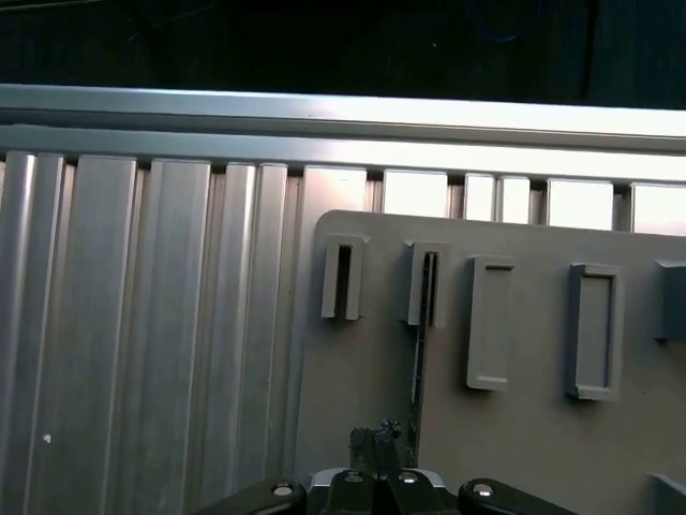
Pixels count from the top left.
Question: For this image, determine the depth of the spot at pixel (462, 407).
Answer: Its depth is about 7.6 inches.

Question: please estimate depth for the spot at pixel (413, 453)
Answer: About 7.4 inches from the camera.

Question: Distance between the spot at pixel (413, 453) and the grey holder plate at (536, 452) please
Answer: About 2.2 inches.

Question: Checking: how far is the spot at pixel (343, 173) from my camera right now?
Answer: The camera is 8.2 inches from the spot at pixel (343, 173).

